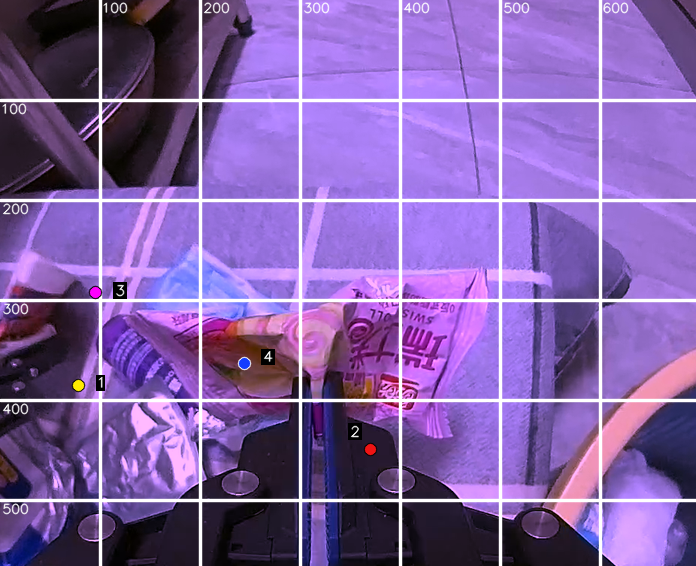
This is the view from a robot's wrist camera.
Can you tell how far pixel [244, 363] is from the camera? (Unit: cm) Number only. 13.4
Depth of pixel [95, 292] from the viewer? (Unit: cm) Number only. 28.7
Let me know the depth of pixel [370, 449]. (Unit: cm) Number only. 9.3
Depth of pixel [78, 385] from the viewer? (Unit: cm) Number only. 25.7
